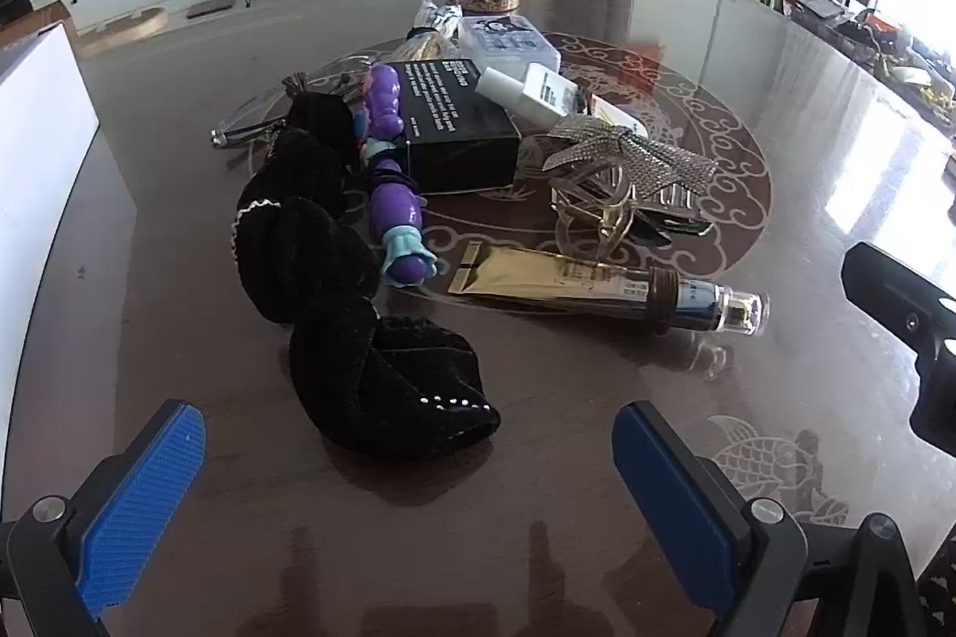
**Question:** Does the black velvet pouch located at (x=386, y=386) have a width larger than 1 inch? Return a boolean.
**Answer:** true

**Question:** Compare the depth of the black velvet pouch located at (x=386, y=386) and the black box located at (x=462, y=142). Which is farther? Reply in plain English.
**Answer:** Comparing the black velvet pouch located at (x=386, y=386) with the black box located at (x=462, y=142), the object at greater depth is the black box.

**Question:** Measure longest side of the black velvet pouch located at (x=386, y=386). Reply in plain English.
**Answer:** At full length, the black velvet pouch located at (x=386, y=386) measures close to 3.0 inches.

